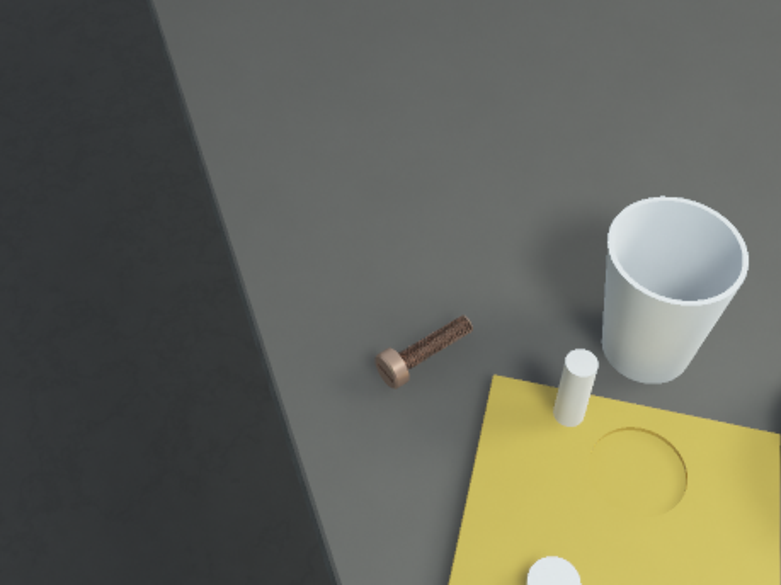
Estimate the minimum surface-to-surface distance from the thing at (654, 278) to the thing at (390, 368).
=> Approximately 8cm.
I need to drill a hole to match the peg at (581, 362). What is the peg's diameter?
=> Approximately 2cm.
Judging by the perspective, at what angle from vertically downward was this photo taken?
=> Approximately 37 degrees.
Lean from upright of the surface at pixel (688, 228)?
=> Approximately 7 degrees.
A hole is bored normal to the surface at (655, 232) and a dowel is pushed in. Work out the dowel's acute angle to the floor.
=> Approximately 7 degrees.
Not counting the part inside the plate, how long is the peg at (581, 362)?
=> Approximately 5cm.
